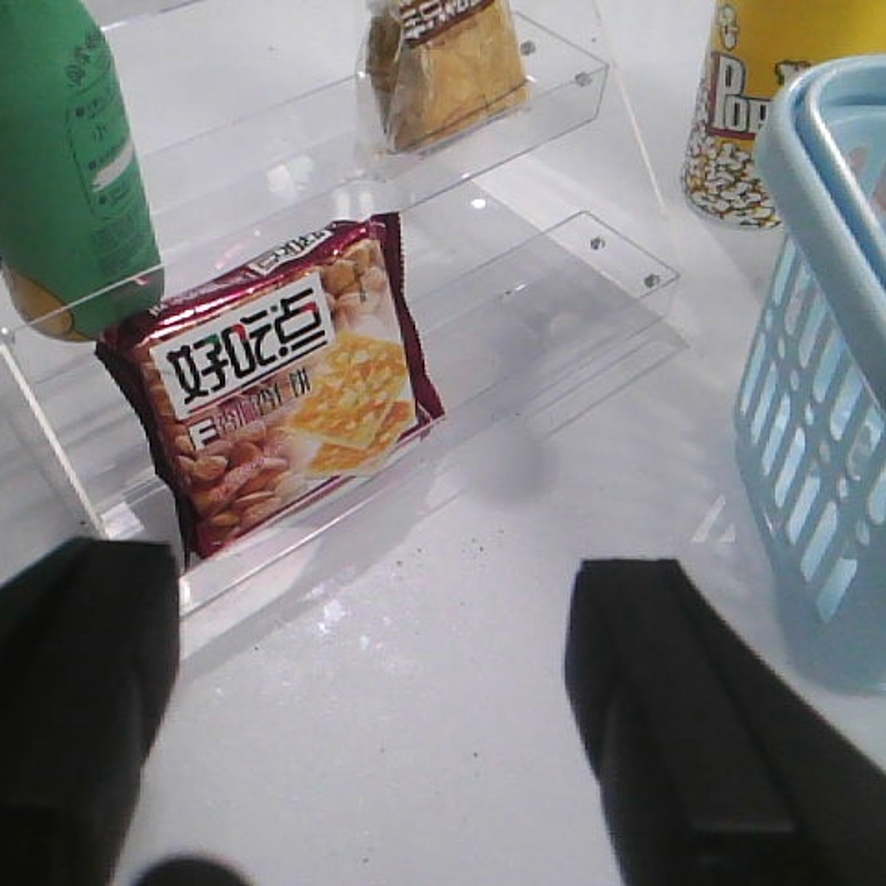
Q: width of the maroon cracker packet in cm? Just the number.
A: 13.6
